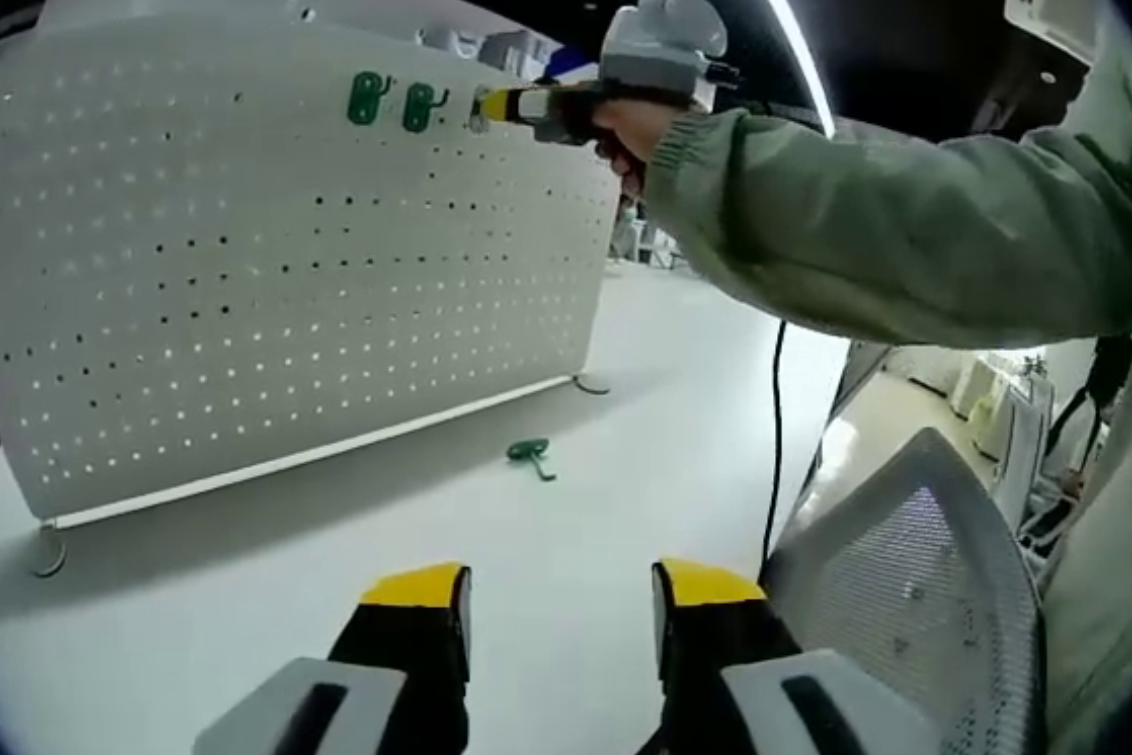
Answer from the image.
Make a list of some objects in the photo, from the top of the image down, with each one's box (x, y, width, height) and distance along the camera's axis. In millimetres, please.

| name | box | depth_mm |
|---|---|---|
| green plastic hook | [346, 71, 47, 54] | 259 |
| green plastic hook | [403, 83, 47, 51] | 296 |
| green plastic hook | [506, 437, 51, 45] | 422 |

